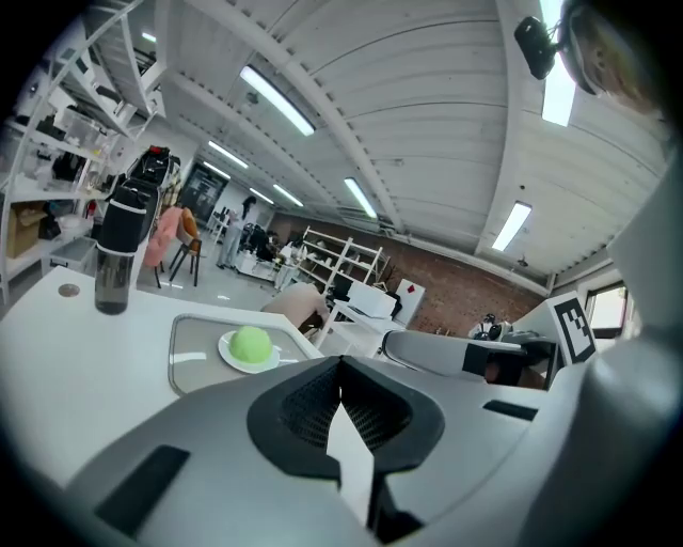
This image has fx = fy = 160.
Which one is more in the foreground, pixel (479, 244) or pixel (370, 293)?
(A) pixel (479, 244) (B) pixel (370, 293)

B

Which one is more in the foreground, pixel (471, 234) or pixel (240, 171)?
(A) pixel (240, 171) (B) pixel (471, 234)

B

Which one is more in the foreground, pixel (324, 206) or pixel (365, 165)?
(A) pixel (324, 206) (B) pixel (365, 165)

B

Taking depth into account, what's the distance between pixel (324, 206) and pixel (240, 171)?
(A) 3.10 meters (B) 5.35 meters

A

Depth to pixel (421, 170), please.
(A) 1.14 meters (B) 2.04 meters

B

